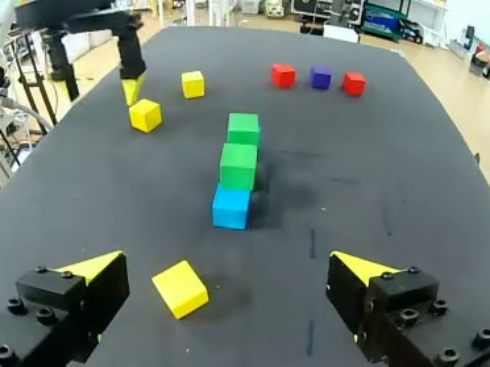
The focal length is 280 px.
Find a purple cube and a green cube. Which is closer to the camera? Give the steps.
Purple cube: at (322, 76), depth ≈ 44.3 cm
Green cube: at (239, 158), depth ≈ 23.8 cm
Compare the depths: 23.8 < 44.3
Closer to the camera: green cube
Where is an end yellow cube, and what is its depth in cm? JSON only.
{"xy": [192, 79], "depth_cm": 40.7}
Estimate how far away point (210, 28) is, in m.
0.70
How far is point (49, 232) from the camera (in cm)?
23.6
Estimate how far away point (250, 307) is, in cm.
19.9
